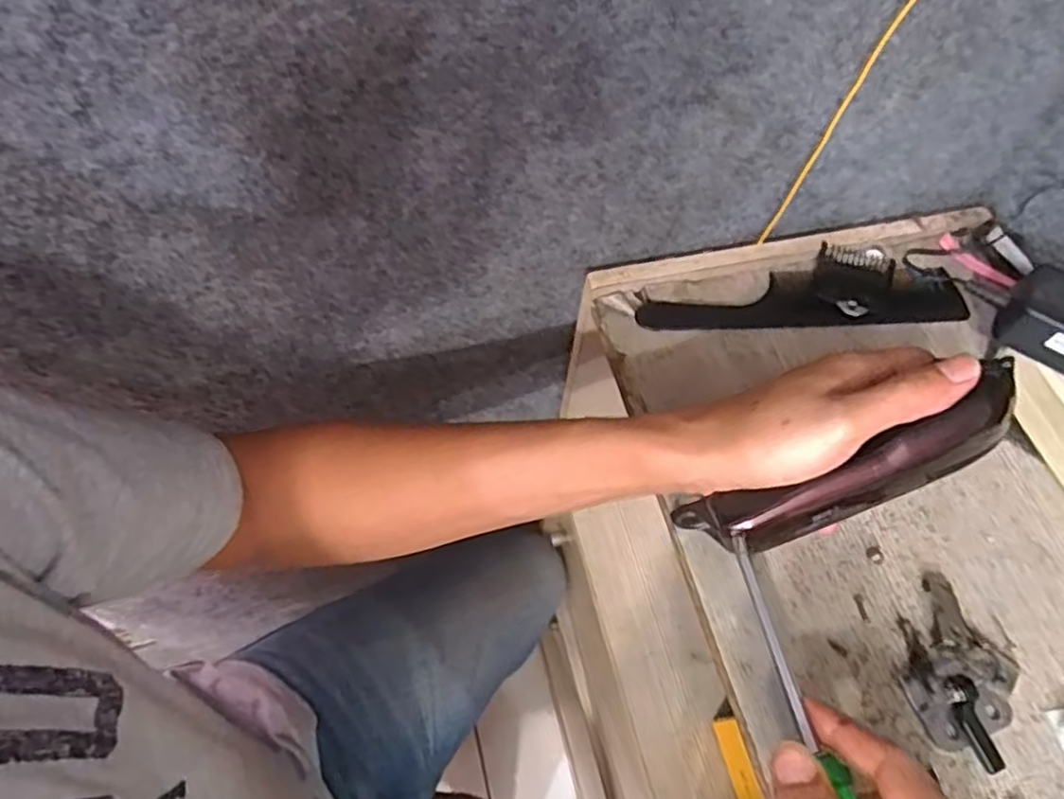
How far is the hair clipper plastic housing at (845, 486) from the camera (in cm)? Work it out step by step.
Endpoints: (678, 528), (1013, 370)
Real span ≈ 18.1 cm
Span in the image = √((1013 - 678)² + (528 - 370)²) = 370 px
Focal length ≈ 690 px
Depth = focal length × real span / span in the image = 690 × 18.1 / 370 = 33.8 cm
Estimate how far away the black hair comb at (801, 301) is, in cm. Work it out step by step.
Endpoints: (637, 307), (965, 301)
Real span ≈ 21.7 cm
Span in the image = √((965 - 637)² + (307 - 301)²) = 328 px
Depth = focal length × real span / span in the image = 690 × 21.7 / 328 = 45.6 cm
